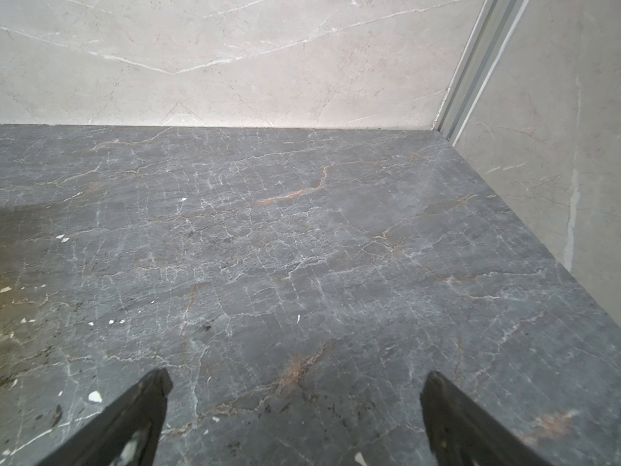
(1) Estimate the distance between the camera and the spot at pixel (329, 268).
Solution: Around 23.6 centimetres.
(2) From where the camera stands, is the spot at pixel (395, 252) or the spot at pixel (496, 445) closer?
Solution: It looks like the spot at pixel (496, 445) is nearer.
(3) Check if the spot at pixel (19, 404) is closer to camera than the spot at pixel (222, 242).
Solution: Yep.
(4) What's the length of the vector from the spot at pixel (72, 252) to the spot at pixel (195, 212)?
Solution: It comes to 10.6 centimetres.
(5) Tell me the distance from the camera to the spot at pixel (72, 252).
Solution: About 21.8 centimetres.
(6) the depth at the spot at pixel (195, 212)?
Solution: The spot at pixel (195, 212) sits about 26.5 centimetres away.
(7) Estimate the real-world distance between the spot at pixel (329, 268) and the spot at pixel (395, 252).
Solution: About 6.8 centimetres.
